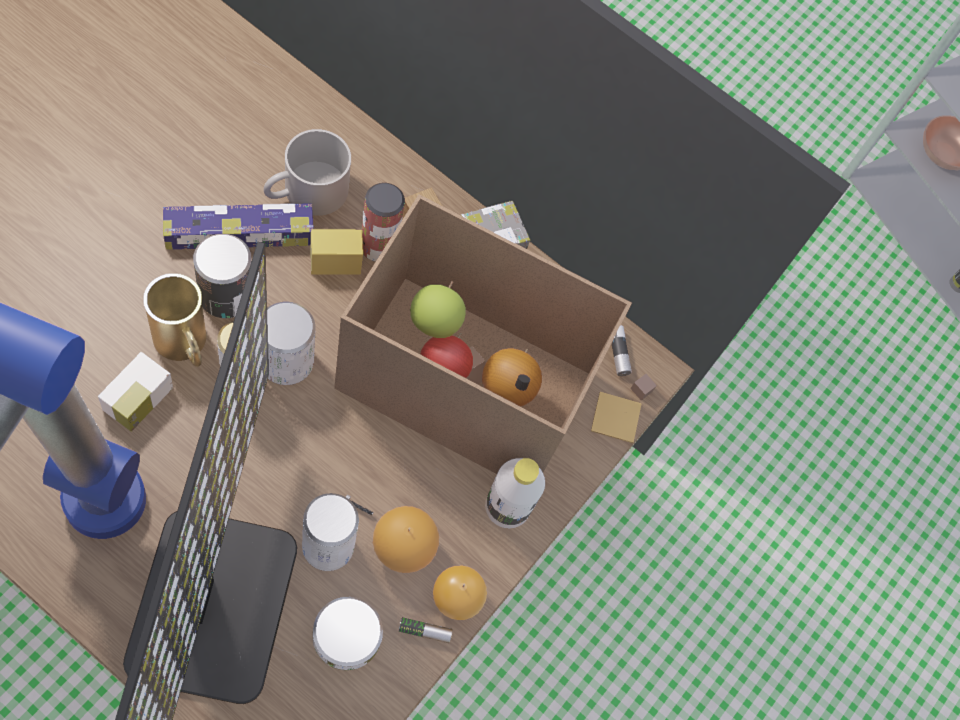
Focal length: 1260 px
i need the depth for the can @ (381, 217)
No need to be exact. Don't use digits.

Five feet

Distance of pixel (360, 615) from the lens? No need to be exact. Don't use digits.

Five feet

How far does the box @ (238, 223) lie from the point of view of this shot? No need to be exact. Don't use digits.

Six feet

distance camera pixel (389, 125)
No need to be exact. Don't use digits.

Seven feet

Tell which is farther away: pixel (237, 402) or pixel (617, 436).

Pixel (617, 436)

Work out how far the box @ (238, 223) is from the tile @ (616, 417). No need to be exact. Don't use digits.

Two feet

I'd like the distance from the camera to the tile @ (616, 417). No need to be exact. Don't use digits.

Six feet

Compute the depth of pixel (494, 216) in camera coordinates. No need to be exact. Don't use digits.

Six feet

